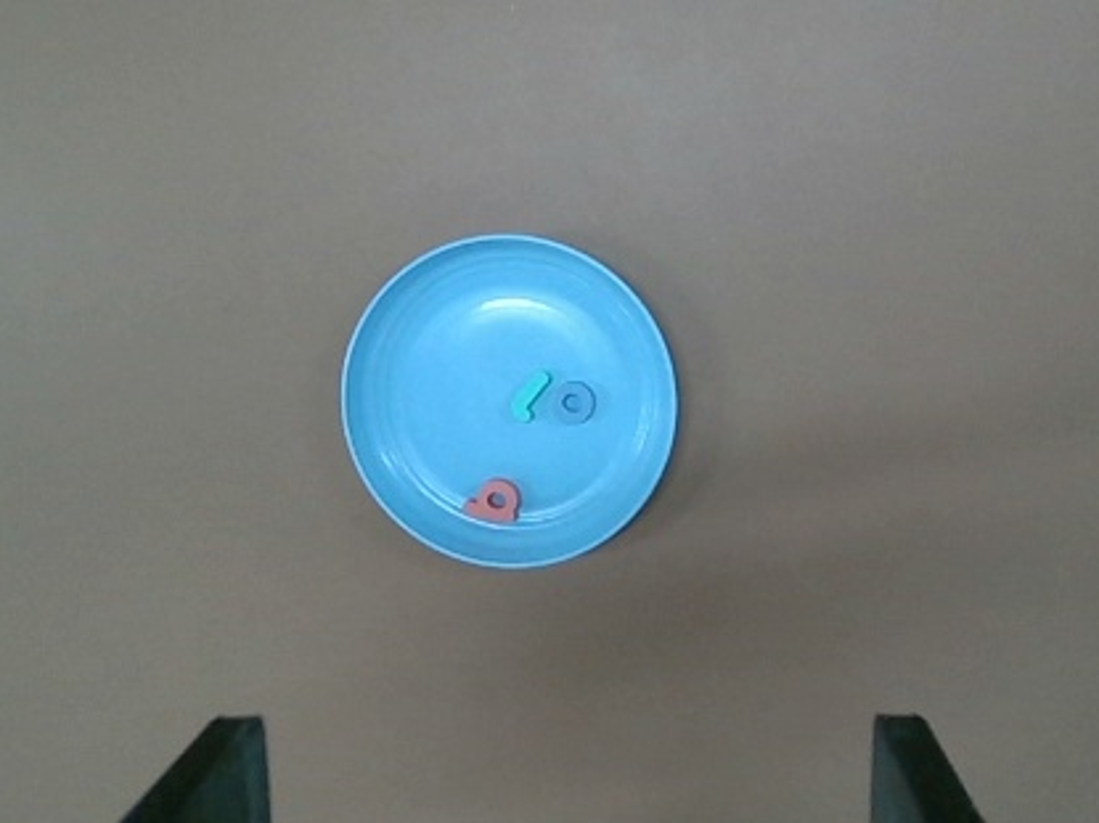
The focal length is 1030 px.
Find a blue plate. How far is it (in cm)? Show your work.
Location: (509, 371)
Endpoints: (342, 402), (676, 402)
Size in pixels = 676 - 342 = 334 px
Physical size: about 19.7 cm
Distance = focal length * physical size / size in pixels = 1030 * 19.7 / 334 = 60.8 cm
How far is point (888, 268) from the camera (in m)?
0.600
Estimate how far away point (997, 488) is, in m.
0.610
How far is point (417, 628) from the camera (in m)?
0.642
